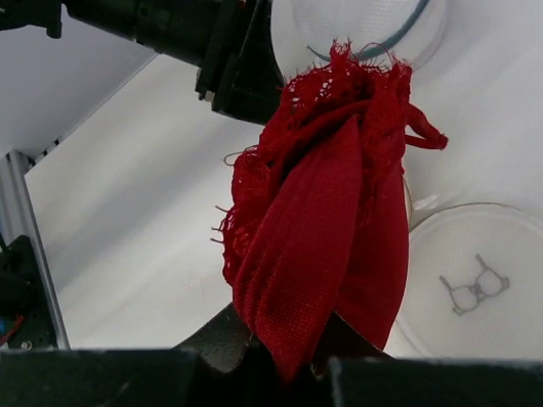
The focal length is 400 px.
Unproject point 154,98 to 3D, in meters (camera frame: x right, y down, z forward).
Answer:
(-0.184, -0.165, 0.647)

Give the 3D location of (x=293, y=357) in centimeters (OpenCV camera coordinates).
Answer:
(0.4, 2.8, 7.2)

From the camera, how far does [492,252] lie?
0.351 m

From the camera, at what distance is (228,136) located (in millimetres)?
547

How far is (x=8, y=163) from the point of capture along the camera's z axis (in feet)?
2.462

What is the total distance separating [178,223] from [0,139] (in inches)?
17.75

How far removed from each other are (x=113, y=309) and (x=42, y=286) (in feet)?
0.452

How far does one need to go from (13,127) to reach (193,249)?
0.476 metres

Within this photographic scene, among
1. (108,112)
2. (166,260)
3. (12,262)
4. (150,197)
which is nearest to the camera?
(166,260)

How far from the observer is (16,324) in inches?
22.15

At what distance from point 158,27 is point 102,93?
0.486 metres

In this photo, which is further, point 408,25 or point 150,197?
point 150,197

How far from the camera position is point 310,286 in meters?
0.084

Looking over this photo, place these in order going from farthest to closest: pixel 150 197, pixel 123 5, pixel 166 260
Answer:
1. pixel 150 197
2. pixel 166 260
3. pixel 123 5

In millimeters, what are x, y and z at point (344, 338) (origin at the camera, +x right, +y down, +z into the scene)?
(15, 28, 81)

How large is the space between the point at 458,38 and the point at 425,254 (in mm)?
262

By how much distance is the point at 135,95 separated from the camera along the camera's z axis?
670 mm

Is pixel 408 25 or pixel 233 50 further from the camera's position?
pixel 408 25

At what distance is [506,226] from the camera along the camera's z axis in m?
0.354

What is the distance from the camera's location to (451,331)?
339mm

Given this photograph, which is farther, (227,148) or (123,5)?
(227,148)

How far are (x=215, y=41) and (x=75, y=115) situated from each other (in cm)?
56.4

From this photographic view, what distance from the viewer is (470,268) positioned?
35.4 centimetres
